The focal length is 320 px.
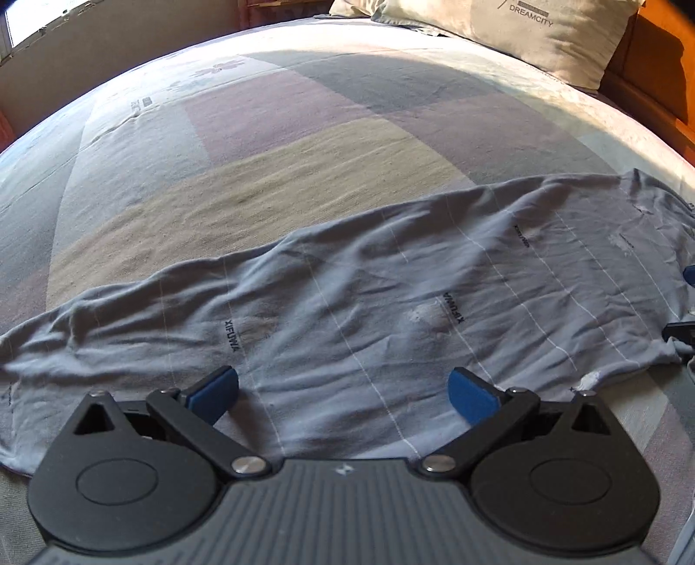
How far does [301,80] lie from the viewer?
0.373 metres

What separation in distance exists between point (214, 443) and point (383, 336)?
0.364 feet

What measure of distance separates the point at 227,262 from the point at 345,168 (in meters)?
0.120

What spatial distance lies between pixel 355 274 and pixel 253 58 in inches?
22.49

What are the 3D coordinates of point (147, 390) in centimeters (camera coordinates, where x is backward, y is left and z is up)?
(-14.2, 10.3, -5.1)

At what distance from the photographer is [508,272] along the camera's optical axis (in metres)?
0.184

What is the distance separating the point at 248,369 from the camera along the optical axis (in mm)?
153

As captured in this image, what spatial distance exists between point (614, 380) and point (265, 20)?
2.125 meters

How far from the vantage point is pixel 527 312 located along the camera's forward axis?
16.8 centimetres

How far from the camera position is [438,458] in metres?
0.061

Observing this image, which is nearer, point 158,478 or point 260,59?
point 158,478

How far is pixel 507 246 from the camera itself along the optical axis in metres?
0.194

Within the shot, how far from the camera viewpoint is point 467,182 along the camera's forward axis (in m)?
0.232

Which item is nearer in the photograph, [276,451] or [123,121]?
[276,451]

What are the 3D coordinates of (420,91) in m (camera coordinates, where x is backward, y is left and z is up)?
(-0.343, -0.095, 0.254)

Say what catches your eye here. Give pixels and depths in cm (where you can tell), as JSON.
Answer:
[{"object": "grey garment", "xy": [369, 300], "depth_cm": 17.6}, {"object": "orange wooden headboard", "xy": [664, 65]}, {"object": "bed", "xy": [269, 174], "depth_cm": 24.3}]

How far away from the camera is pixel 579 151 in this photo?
0.285 metres

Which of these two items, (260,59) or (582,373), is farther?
(260,59)
